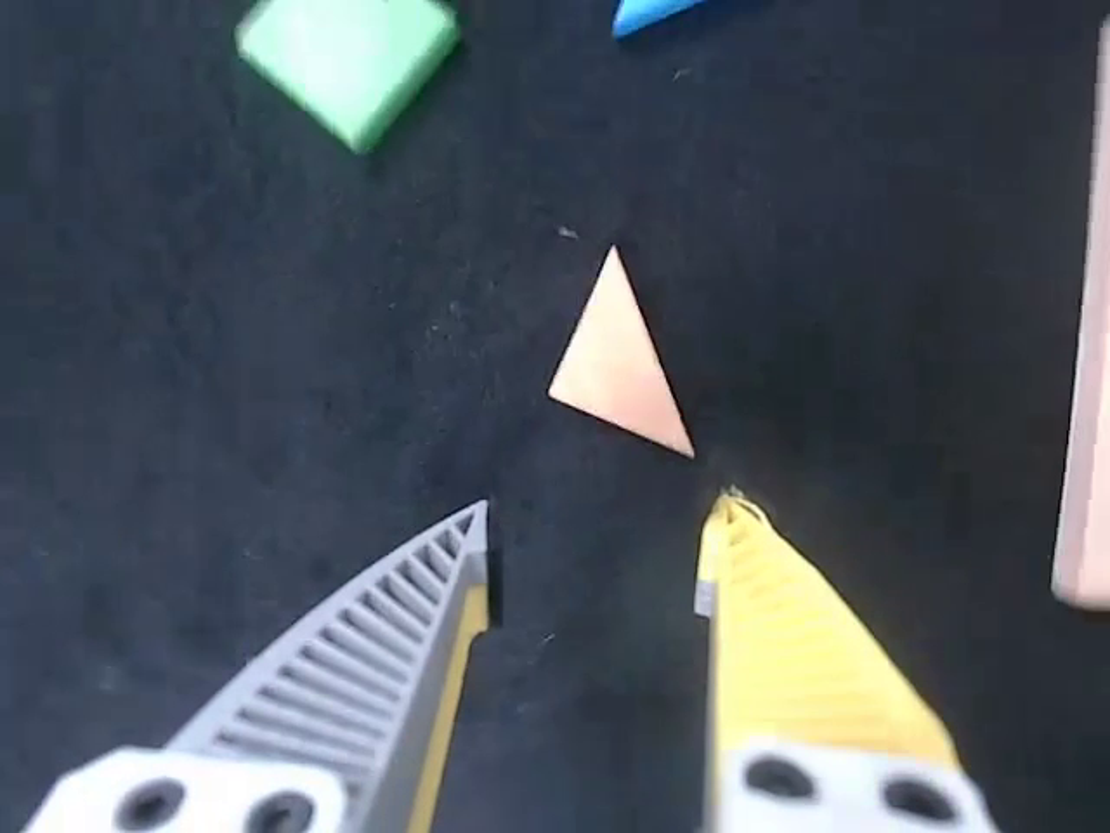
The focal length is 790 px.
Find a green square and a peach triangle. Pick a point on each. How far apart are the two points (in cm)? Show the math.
Green square: pixel (349, 59), depth ≈ 16.3 cm
Peach triangle: pixel (620, 363), depth ≈ 16.5 cm
Difference across the image ≈ 8.4 cm
Depth difference = 16.5 - 16.3 = 0.2 cm
Distance = √(difference across the image² + depth difference²) = √(8.4² + 0.2²) = 8.4 cm
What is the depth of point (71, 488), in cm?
18.1
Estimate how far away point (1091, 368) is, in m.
0.16
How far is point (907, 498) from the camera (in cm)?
17.2
